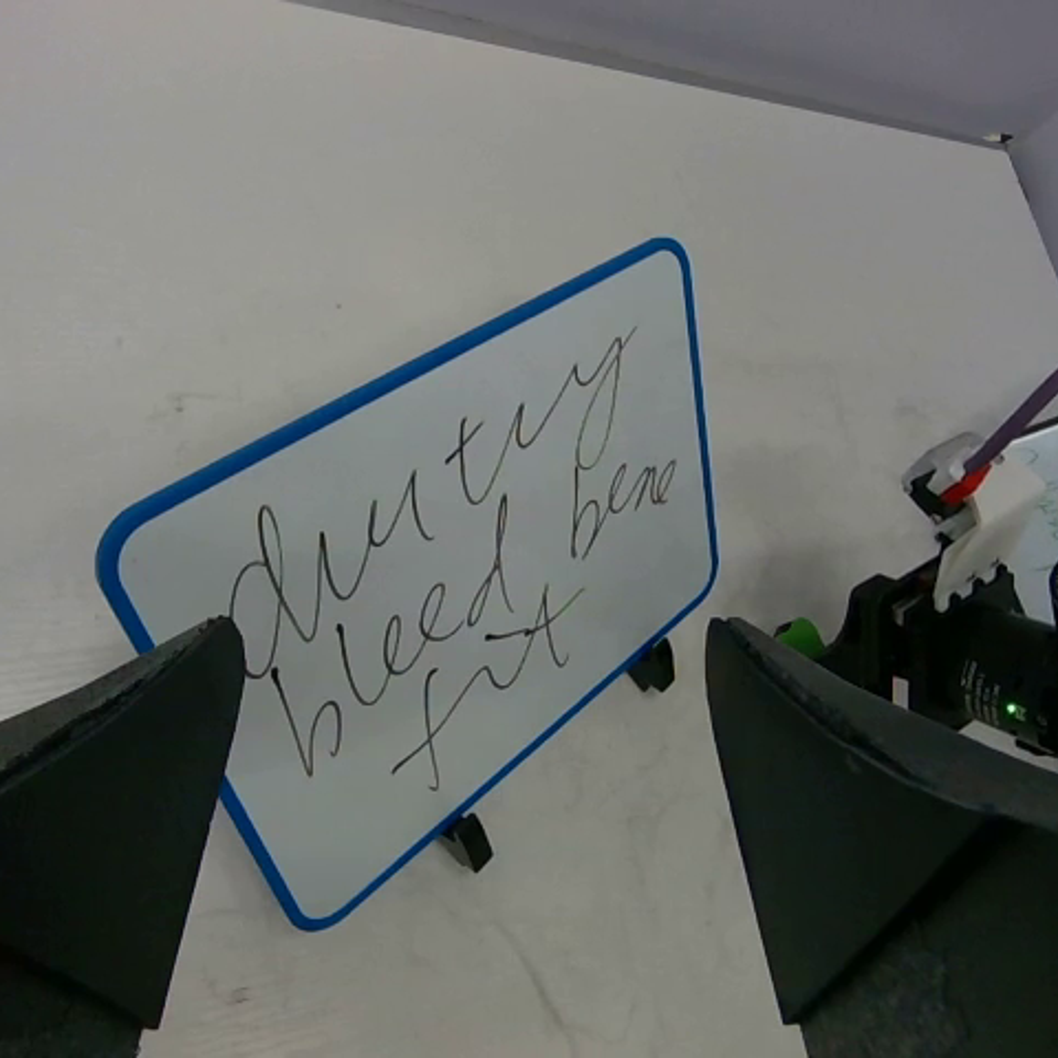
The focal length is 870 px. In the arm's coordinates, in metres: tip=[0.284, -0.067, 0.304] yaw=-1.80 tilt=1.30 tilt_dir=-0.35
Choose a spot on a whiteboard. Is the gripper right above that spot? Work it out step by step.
Whiteboard: pixel (444, 556)
Spot straight below the gripper: (270, 767)
Error right in the picture ~ 0.057 m
Error up in the picture ~ 0.086 m
Picture right, in the arm's axes = (cos(yaw), sin(yaw)) = (cos(-1.80), sin(-1.80)) = (-0.227, -0.974)
Picture up, in the arm's axes = (-sin(yaw), cos(yaw)) = (0.974, -0.227)
Move = error right * picture right + error up * picture up = 0.057 * (-0.227, -0.974) + 0.086 * (0.974, -0.227) = (0.071, -0.075) m
New position = tip + move = (0.284, -0.067) + (0.071, -0.075) = (0.355, -0.142) m
Length of the move = sqrt(0.071**2 + (-0.075)**2) = 0.103 m
Lined up (within 0.02 m)? 0.103 >= 0.02, so no
